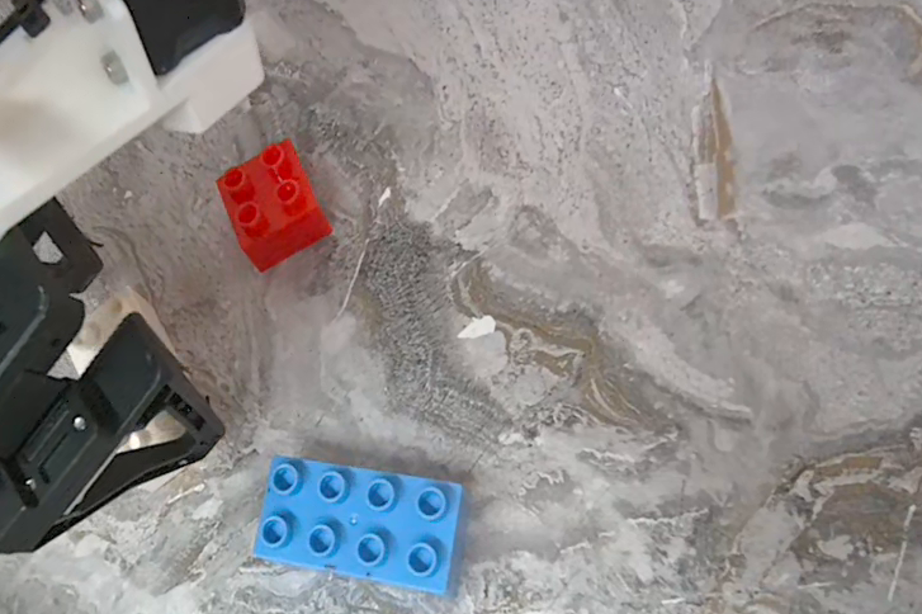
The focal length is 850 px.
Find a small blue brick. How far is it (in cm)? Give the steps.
Location: (358, 523)
Opposite edges: (265, 505), (455, 540)
Span in pixels = sqrt((455 - 265)^2 + (540 - 505)^2) = 193 px
Physical span: about 6.3 cm
Depth = focal length * physical span / span in pixels = 850 * 6.3 / 193 = 27.7 cm
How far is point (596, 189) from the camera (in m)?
0.30
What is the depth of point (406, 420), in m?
0.30
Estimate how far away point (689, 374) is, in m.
0.27
